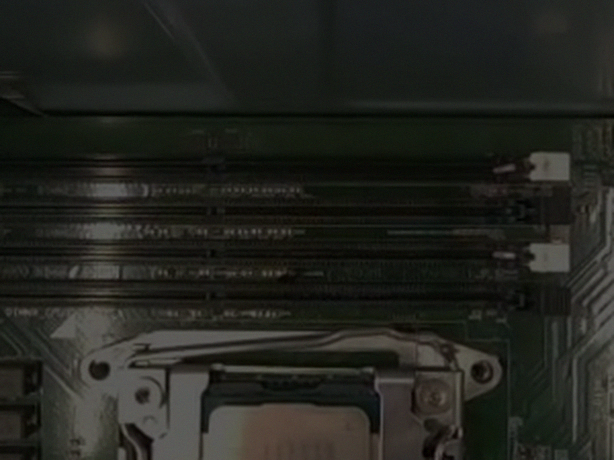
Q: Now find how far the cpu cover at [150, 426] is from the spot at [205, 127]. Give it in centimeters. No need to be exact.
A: Approx. 7 centimetres
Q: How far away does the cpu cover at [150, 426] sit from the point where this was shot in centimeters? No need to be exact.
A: Approx. 20 centimetres
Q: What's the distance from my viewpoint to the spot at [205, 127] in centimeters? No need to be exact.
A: Approx. 20 centimetres
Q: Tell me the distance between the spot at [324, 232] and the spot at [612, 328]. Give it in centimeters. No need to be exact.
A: Approx. 8 centimetres
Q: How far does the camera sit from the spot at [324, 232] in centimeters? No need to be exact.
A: Approx. 20 centimetres
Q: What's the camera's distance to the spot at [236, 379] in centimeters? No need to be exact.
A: Approx. 20 centimetres
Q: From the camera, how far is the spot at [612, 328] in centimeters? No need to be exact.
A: Approx. 20 centimetres
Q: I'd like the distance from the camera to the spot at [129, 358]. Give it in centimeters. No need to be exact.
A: Approx. 20 centimetres
